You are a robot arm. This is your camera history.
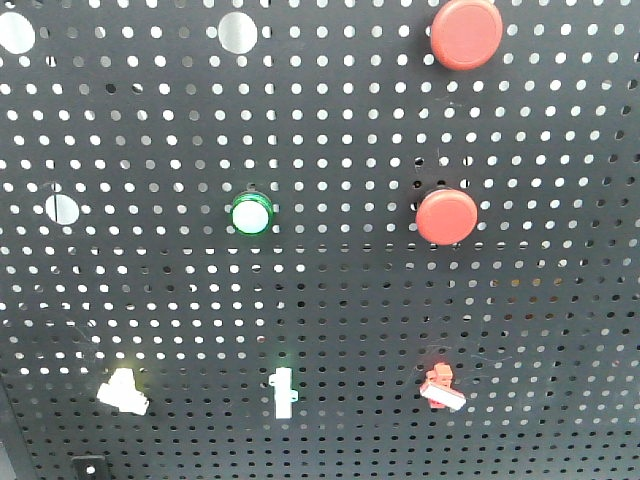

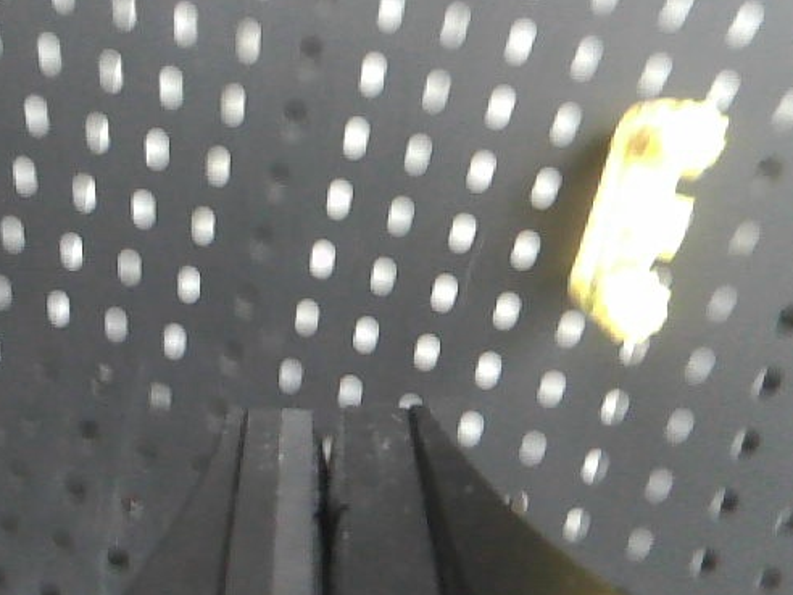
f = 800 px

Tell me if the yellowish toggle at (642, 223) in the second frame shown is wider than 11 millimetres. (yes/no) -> Yes
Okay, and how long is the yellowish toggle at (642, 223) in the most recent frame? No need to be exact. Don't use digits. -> Fifty-nine millimetres
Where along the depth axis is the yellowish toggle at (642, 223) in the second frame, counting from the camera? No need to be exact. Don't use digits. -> One hundred eighty-nine millimetres
